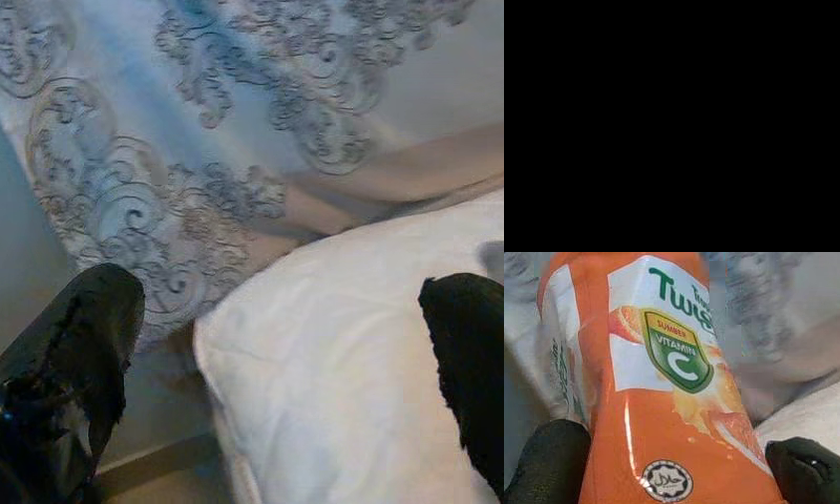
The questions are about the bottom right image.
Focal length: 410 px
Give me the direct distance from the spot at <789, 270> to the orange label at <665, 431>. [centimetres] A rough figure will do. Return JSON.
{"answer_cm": 53}
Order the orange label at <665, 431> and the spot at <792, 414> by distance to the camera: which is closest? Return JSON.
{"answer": "orange label at <665, 431>"}
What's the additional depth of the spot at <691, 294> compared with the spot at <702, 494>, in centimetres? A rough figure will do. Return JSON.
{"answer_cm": 4}
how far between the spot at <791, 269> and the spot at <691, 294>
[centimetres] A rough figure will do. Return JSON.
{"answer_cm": 50}
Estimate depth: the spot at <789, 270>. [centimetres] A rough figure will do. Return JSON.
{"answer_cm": 57}
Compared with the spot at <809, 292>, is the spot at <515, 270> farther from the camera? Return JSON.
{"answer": false}
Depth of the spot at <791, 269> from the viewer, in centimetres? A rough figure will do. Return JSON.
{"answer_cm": 57}
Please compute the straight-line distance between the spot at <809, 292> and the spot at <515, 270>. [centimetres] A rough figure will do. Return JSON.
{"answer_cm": 41}
